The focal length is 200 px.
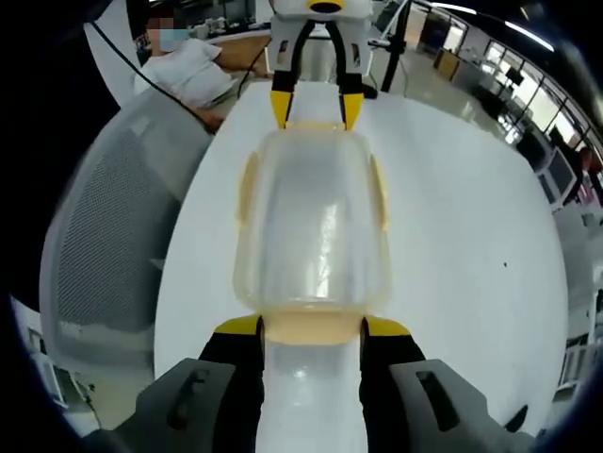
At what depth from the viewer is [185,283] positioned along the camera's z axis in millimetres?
220

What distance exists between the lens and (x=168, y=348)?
0.589 ft

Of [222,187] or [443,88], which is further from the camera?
[443,88]

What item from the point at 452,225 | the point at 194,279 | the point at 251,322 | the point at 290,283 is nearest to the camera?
the point at 251,322

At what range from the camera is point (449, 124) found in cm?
41.8

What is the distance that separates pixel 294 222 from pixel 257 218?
36 millimetres

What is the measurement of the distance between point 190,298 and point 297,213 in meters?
0.18

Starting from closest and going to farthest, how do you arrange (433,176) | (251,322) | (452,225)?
(251,322) → (452,225) → (433,176)

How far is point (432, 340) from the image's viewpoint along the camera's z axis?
19.8cm

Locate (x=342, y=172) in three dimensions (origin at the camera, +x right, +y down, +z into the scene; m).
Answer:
(0.035, -0.061, 0.206)

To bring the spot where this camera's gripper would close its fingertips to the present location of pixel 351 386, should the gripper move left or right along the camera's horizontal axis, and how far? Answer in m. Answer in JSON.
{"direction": "right", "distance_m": 0.038}

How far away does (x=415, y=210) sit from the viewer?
278mm

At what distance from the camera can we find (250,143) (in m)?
0.33

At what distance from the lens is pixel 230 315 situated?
0.682 ft

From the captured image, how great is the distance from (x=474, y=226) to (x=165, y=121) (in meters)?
0.57

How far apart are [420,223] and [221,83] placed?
0.98m

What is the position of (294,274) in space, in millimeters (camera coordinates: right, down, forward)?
(-13, 39, 172)

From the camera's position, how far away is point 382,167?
1.019 feet

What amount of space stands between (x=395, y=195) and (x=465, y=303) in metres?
0.20

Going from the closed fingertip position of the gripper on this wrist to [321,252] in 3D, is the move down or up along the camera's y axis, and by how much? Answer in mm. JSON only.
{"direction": "up", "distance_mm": 35}

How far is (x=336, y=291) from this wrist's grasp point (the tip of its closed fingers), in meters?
0.04

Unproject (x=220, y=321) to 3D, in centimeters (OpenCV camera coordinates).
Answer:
(-10.7, 10.9, 20.4)

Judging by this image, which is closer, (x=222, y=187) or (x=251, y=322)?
(x=251, y=322)

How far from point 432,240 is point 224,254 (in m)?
0.29

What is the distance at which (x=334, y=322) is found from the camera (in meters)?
0.11

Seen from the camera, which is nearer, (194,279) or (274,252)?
(274,252)

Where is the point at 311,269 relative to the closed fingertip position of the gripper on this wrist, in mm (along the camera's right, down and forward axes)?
(-10, -21, 45)
